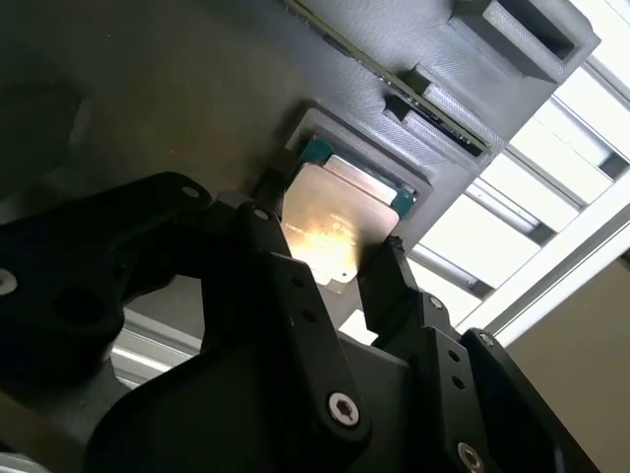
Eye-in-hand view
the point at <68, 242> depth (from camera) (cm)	7.2
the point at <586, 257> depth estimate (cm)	19.1
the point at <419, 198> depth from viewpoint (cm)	15.5
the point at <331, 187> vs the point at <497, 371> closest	point at <497, 371>
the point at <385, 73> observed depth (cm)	13.4
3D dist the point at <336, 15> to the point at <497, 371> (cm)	12.0
